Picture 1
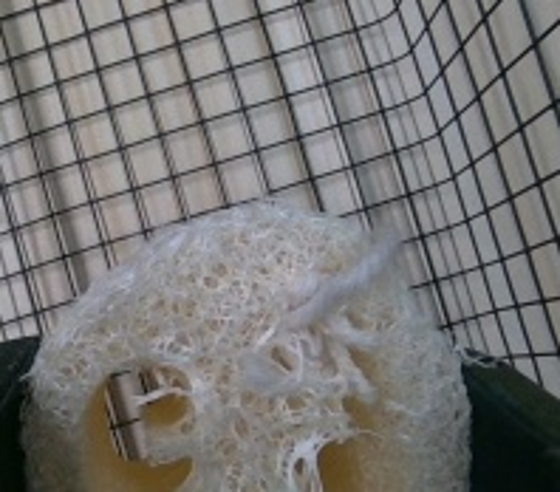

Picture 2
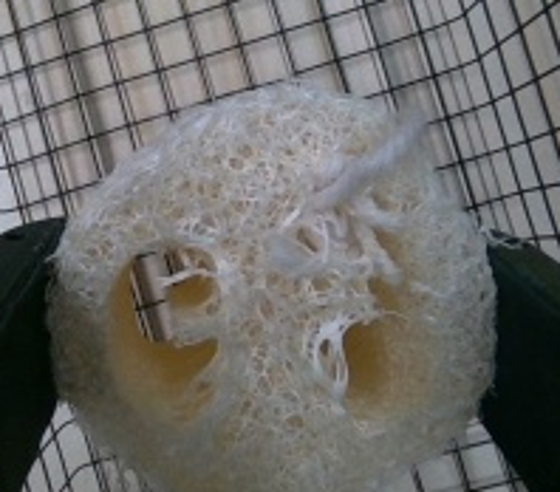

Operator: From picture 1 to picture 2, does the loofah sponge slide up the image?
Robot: Yes.
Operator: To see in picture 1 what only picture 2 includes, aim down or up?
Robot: Down.
